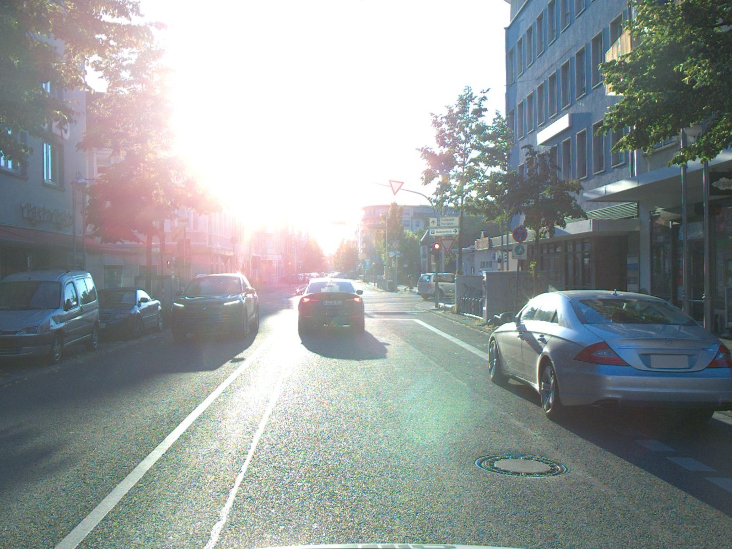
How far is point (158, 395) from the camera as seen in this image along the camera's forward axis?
381 inches

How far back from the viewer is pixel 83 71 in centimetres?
1007

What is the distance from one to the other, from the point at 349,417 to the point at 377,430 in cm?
73

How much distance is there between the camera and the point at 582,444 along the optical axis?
7.07 metres

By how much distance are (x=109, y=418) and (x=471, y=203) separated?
81.2 ft

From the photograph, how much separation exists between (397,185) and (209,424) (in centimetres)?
2989

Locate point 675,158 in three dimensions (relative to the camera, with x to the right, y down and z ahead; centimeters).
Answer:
(439, -156, 1050)

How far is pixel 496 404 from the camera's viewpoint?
9.13 metres

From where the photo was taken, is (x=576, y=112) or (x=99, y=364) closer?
(x=99, y=364)

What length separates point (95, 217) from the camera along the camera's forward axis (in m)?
26.1

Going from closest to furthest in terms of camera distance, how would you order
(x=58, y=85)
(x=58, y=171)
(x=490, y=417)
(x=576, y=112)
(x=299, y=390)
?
1. (x=490, y=417)
2. (x=299, y=390)
3. (x=58, y=85)
4. (x=58, y=171)
5. (x=576, y=112)

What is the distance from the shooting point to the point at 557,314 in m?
8.78

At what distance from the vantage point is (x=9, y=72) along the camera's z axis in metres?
10.7

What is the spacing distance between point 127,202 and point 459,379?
17624mm

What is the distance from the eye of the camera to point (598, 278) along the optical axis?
91.1ft

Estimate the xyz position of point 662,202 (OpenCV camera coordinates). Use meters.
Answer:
(8.90, -2.06, 22.22)

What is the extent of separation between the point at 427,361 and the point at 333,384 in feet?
11.6

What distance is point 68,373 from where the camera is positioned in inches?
502

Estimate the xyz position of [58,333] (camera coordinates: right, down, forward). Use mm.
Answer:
(-6001, 1100, 14366)

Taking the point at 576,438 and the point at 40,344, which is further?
the point at 40,344

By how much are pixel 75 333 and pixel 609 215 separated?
18629mm

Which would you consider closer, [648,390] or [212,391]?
[648,390]

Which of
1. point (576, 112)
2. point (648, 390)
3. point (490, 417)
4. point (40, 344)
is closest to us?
point (648, 390)
